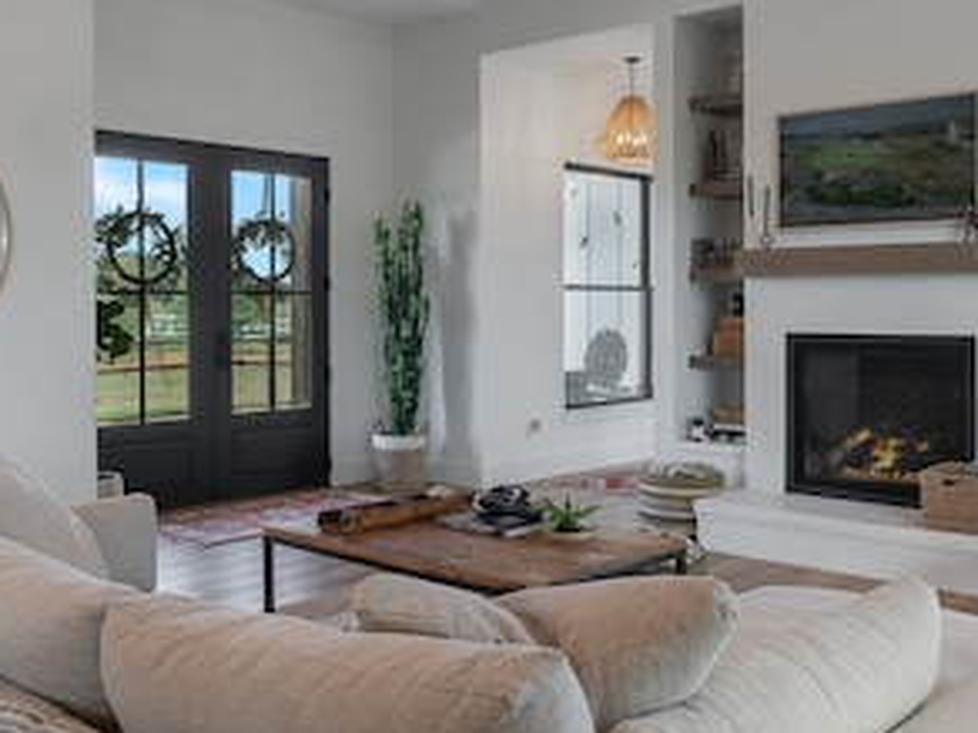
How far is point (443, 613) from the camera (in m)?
1.47
